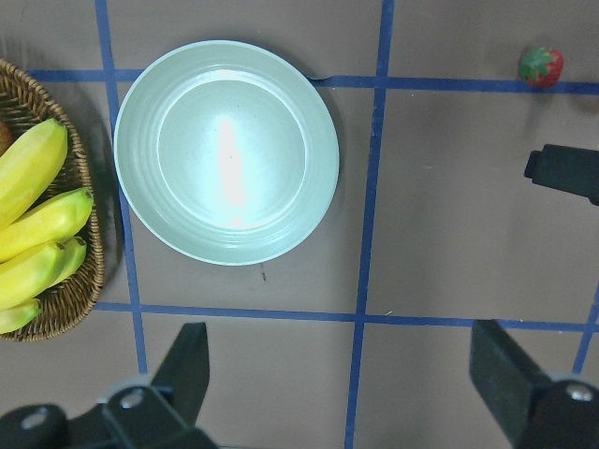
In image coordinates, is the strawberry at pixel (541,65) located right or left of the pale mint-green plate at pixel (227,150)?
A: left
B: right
B
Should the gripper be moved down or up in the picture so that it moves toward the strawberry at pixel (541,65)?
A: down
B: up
B
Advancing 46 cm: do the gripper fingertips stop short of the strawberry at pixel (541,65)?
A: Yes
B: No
B
